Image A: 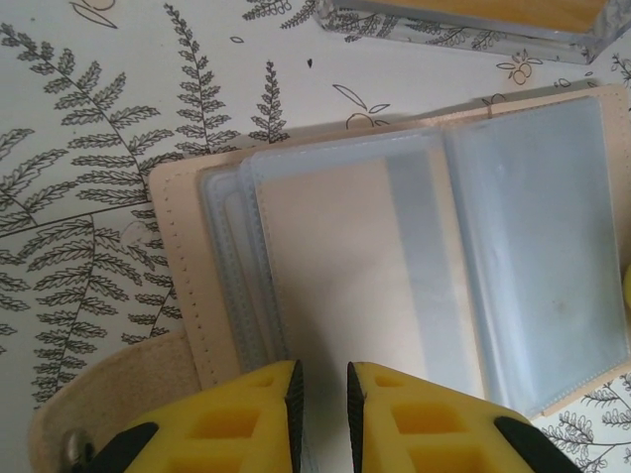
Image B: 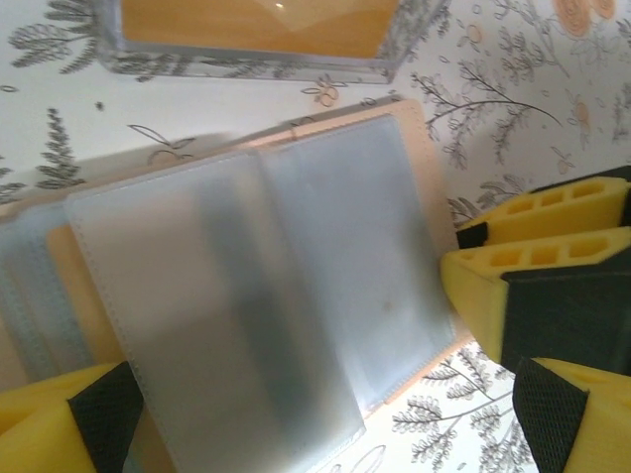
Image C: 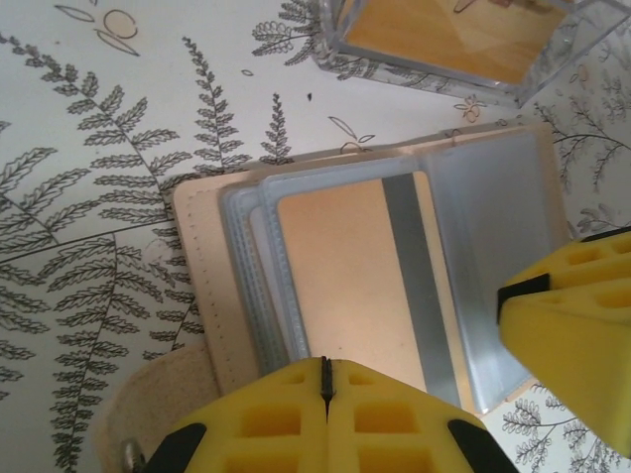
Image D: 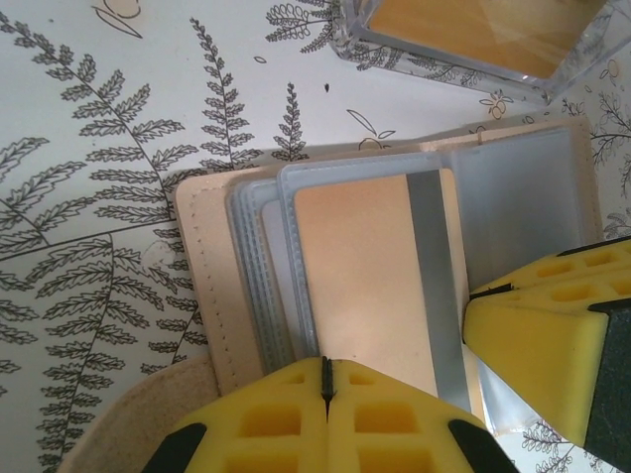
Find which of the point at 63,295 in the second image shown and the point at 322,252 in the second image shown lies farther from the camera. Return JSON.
{"value": "point at 322,252 in the second image shown"}
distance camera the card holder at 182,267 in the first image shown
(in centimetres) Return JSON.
{"value_cm": 10}
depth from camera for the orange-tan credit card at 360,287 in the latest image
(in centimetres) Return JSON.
{"value_cm": 10}
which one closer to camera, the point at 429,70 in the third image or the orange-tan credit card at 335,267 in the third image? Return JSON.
{"value": "orange-tan credit card at 335,267 in the third image"}
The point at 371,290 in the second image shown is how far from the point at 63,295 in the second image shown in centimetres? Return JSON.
{"value_cm": 9}
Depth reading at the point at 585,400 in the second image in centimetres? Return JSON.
{"value_cm": 7}
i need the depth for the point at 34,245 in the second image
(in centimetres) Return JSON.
{"value_cm": 10}
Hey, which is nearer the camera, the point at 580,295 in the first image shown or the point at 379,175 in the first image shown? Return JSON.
{"value": "point at 379,175 in the first image shown"}
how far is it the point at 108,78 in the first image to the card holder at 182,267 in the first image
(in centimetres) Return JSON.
{"value_cm": 5}
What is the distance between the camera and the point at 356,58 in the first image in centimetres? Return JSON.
{"value_cm": 11}
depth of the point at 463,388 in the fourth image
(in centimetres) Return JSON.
{"value_cm": 12}
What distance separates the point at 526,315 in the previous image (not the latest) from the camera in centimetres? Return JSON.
{"value_cm": 11}
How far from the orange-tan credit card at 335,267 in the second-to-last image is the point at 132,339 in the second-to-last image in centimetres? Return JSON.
{"value_cm": 6}
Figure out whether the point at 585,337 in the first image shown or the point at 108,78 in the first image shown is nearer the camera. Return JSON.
{"value": "point at 108,78 in the first image shown"}
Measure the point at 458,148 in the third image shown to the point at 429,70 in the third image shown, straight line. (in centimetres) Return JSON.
{"value_cm": 3}
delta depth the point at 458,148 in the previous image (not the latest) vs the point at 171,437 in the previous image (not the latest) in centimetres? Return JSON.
{"value_cm": 8}
